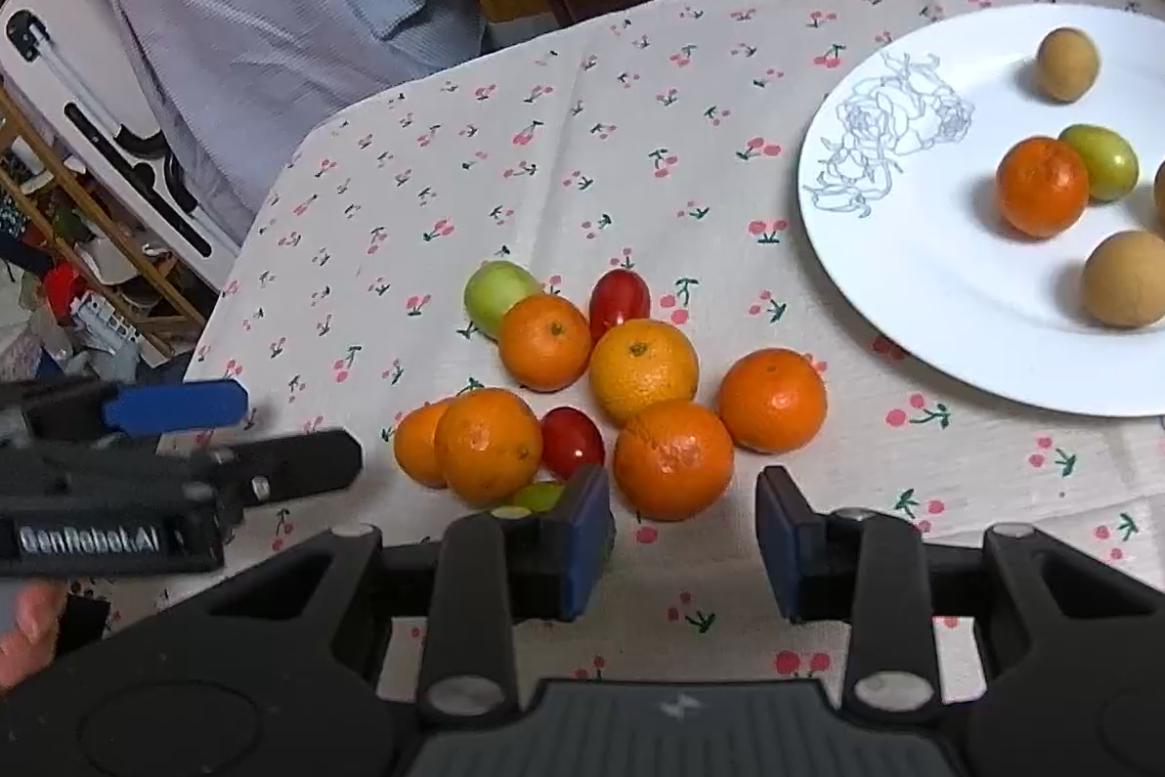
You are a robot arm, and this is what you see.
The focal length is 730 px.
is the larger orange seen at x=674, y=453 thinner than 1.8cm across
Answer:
Nope
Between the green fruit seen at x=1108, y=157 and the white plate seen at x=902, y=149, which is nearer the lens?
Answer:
The green fruit
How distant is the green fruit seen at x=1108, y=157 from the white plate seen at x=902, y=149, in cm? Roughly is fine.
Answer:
About 8cm
